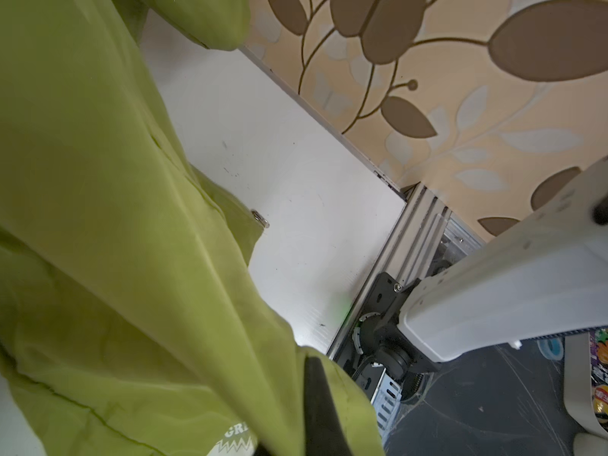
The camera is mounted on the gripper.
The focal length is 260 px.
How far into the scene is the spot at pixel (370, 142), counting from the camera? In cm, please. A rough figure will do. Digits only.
54
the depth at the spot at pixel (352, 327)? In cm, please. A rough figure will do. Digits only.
39
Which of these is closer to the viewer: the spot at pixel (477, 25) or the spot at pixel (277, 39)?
spot at pixel (477, 25)
